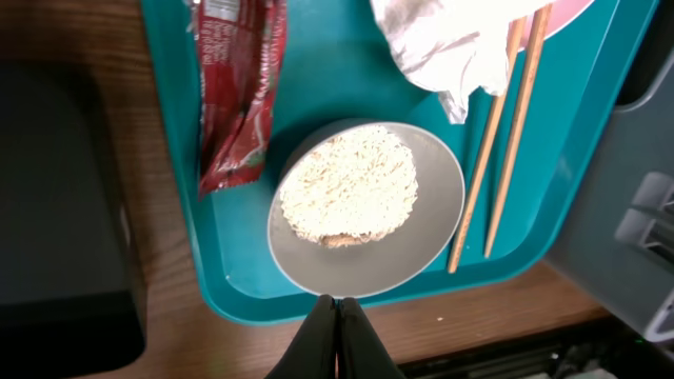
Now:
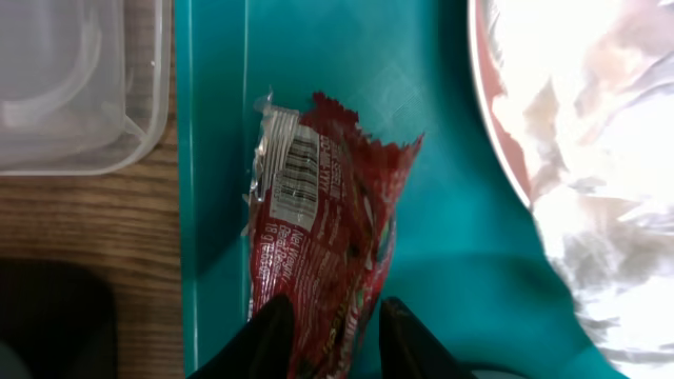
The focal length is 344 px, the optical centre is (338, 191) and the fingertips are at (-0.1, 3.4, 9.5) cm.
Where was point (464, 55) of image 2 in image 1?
out of view
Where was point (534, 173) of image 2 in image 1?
out of view
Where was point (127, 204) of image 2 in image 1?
[92, 10]
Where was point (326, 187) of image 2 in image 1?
out of view
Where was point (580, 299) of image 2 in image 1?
[389, 40]
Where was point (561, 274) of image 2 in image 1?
[382, 30]
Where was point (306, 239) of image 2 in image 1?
[234, 28]
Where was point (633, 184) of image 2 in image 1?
out of view
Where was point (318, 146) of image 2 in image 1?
out of view
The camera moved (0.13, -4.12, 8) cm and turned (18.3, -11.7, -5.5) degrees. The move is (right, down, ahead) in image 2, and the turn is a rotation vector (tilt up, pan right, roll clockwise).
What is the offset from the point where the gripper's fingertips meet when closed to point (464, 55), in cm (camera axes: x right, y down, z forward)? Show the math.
In image 1: out of view, so can't triangulate
Depth by eye ≈ 11.2 cm
Right of the camera = (x − centre x) × depth ÷ focal length = (464 − 338) × 11.2 ÷ 344 = 4.1 cm
Down from the camera = (y − centre y) × depth ÷ focal length = (55 − 191) × 11.2 ÷ 344 = -4.4 cm
From the fingertips = (right, down, depth) − fingertips = (4.1, -4.4, 11.2) − (-0.1, 3.4, 9.5) = (4.2, -7.8, 1.7) cm
Is that point where the fingertips would close? no
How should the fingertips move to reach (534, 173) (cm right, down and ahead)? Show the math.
In image 1: out of view, so can't triangulate
Depth by eye ≈ 9.2 cm
Right of the camera = (x − centre x) × depth ÷ focal length = (534 − 338) × 9.2 ÷ 344 = 5.2 cm
Down from the camera = (y − centre y) × depth ÷ focal length = (173 − 191) × 9.2 ÷ 344 = -0.5 cm
From the fingertips = (right, down, depth) − fingertips = (5.2, -0.5, 9.2) − (-0.1, 3.4, 9.5) = (5.3, -3.9, -0.3) cm
Is that point where the fingertips would close? no
